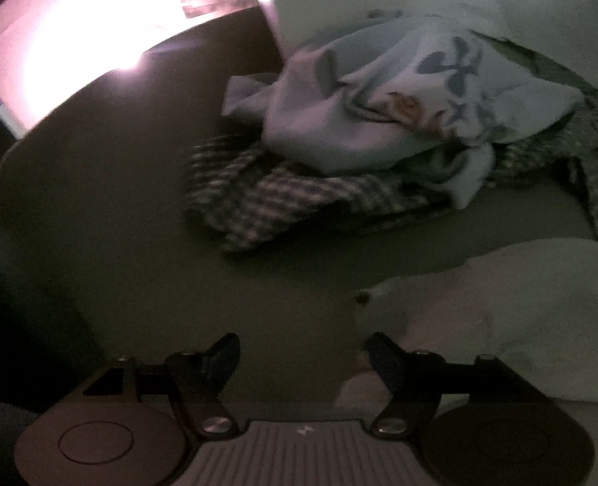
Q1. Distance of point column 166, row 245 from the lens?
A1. 0.231 meters

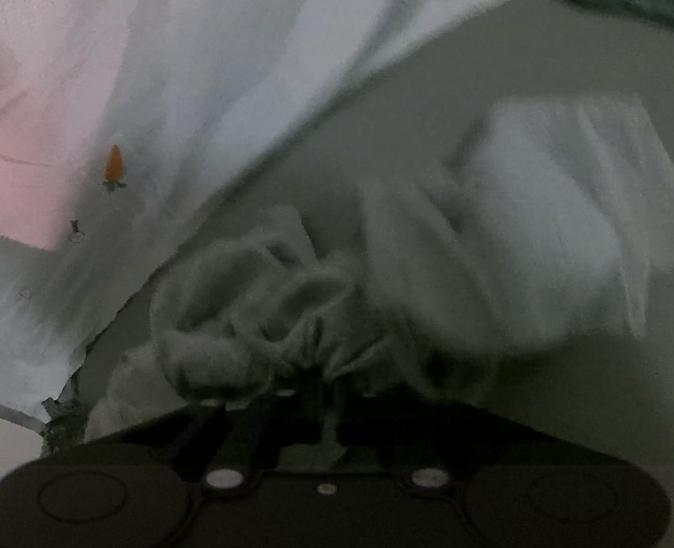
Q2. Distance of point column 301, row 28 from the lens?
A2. 0.335 meters

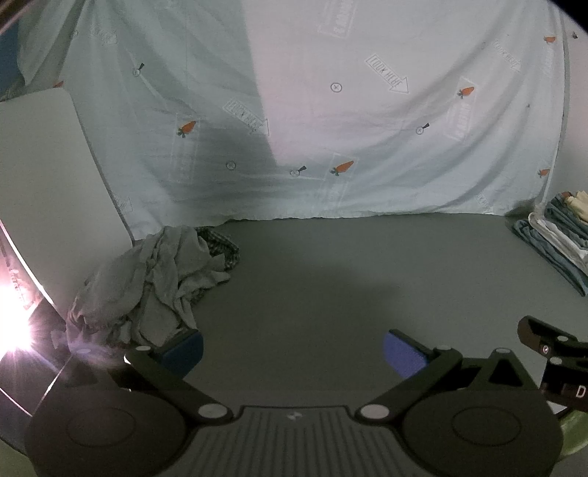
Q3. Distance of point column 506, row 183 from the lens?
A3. 0.722 meters

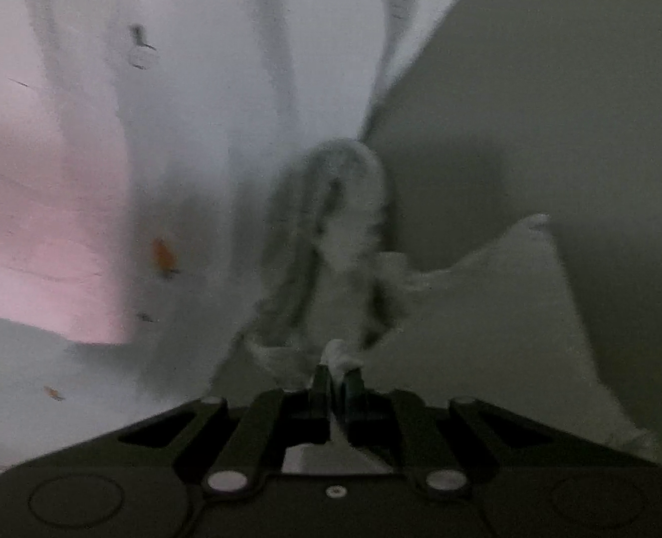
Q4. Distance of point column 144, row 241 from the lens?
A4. 0.432 meters

